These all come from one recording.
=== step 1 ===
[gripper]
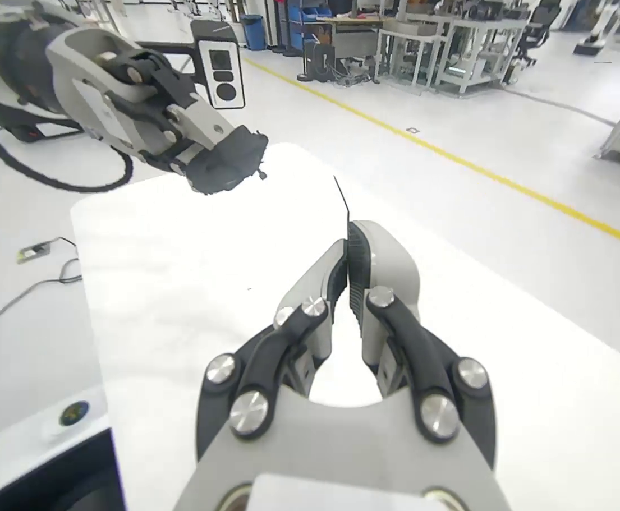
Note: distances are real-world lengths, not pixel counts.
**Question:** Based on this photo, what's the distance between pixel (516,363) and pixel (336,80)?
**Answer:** 423.1 cm.

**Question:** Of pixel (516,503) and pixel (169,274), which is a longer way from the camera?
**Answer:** Pixel (169,274).

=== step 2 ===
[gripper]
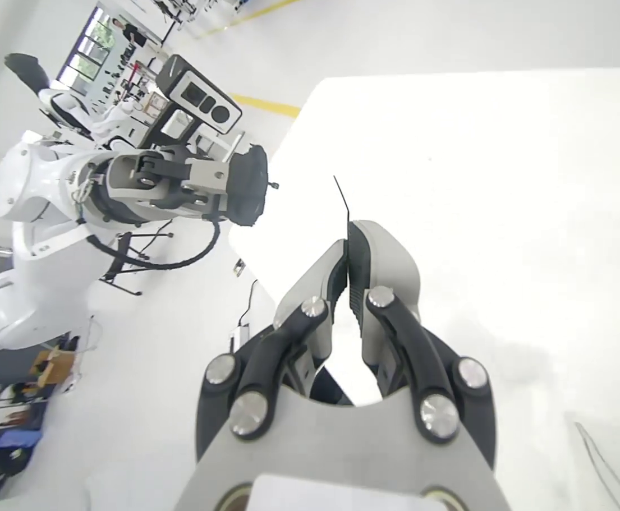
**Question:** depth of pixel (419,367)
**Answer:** 6.6 cm.

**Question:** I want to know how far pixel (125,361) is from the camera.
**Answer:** 293.9 cm.

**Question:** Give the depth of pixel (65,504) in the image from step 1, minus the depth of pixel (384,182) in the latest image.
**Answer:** 14.3 cm.

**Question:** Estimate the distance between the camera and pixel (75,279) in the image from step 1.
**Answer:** 148.7 cm.

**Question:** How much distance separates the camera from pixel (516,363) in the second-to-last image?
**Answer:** 34.3 cm.

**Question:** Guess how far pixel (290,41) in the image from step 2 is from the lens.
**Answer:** 277.9 cm.

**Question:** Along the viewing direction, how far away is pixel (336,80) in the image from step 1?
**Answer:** 351.6 cm.

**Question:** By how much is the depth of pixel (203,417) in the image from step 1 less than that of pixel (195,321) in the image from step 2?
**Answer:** 217.7 cm.

